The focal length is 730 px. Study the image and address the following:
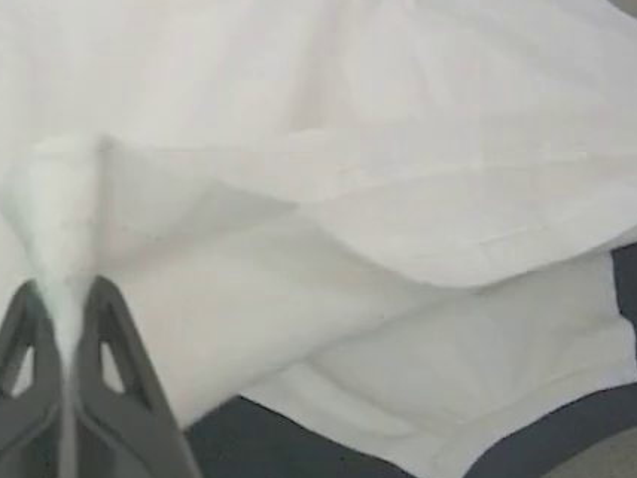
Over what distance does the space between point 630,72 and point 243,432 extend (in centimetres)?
23.9

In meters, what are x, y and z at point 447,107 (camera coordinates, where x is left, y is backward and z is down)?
(-0.043, -0.278, -0.046)

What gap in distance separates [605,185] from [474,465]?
0.341 feet

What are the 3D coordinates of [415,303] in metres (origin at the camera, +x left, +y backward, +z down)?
(-0.025, -0.214, 0.017)

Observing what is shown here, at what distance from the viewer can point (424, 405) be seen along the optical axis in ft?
0.749

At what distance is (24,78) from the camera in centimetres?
18.9

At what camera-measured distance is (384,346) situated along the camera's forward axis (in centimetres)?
22.8

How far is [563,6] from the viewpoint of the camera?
36.2 centimetres

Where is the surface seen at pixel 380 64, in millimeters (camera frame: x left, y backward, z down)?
(-21, -277, -63)

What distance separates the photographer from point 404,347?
232 millimetres

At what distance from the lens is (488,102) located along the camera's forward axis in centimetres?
29.1

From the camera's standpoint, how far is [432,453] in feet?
0.727

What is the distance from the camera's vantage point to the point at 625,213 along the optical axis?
0.874 ft

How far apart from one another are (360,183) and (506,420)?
8.5 cm

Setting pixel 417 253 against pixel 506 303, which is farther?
pixel 506 303

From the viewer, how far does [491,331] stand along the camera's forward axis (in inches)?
10.04

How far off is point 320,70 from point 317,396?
0.362 feet

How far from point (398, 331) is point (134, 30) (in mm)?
122

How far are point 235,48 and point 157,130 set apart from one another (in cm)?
5.4
